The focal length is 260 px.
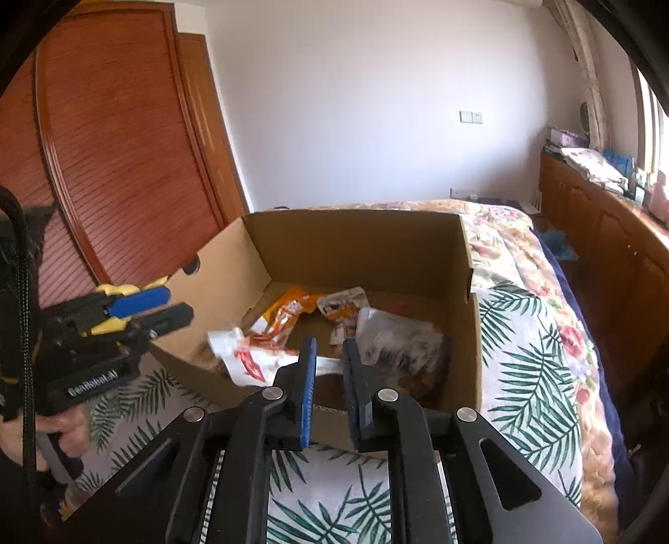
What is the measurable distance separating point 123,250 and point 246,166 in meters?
1.63

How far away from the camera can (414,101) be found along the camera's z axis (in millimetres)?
1406

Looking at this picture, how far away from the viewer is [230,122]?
1.83 meters

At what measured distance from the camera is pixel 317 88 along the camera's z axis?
1512 millimetres

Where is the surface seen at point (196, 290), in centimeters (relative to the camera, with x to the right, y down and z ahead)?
(-16.4, 1.6, 29.2)

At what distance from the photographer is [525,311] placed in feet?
0.89

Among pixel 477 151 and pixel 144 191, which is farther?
pixel 477 151

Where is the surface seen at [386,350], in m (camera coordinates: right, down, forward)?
(0.054, 0.066, 0.222)

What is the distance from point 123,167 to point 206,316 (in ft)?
2.77

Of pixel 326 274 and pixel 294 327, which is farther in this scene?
pixel 326 274

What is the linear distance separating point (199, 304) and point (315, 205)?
6.507 ft

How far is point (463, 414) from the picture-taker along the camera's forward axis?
0.07 m

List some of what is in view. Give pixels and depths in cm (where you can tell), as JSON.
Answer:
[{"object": "palm-leaf bed cover", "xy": [530, 376], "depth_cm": 20.3}, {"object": "wooden wardrobe doors", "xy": [117, 168]}, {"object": "large white bag", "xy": [398, 343], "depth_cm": 22.5}, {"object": "open cardboard box", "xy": [468, 301], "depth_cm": 17.2}]

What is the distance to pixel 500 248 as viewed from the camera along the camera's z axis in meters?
0.80

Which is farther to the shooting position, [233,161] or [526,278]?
[233,161]

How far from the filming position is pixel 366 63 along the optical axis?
4.295 ft

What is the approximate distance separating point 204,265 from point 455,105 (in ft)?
6.15

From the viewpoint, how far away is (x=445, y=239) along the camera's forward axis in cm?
27.8
